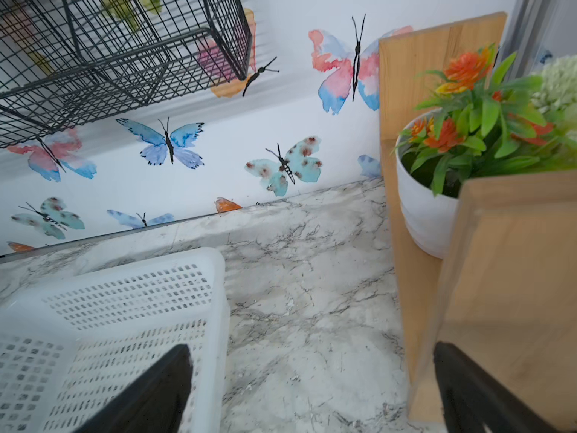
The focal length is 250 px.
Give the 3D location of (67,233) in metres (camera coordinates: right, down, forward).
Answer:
(-0.506, 0.036, 0.622)

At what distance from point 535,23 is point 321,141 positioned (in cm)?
30.9

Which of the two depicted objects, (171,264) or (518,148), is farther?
(171,264)

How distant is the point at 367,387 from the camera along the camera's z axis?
0.289 metres

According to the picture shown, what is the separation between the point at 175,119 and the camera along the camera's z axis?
0.431 meters

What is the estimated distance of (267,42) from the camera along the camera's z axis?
350 millimetres

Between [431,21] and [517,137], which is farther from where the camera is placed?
[431,21]

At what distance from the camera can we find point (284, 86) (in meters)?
0.388

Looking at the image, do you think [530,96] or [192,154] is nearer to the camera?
[530,96]

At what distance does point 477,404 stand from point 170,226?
0.583 metres

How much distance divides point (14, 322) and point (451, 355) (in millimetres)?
535

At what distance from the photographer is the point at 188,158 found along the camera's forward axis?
1.580 feet

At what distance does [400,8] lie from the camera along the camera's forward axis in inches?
12.50

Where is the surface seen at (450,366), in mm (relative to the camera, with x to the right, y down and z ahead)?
(57, 49, 84)

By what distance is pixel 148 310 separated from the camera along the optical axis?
1.330 ft

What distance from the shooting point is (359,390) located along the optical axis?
0.952 ft

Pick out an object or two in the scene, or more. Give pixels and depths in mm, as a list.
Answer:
- wooden shelf [550, 285]: 81 mm

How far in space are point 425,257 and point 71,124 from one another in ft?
1.565
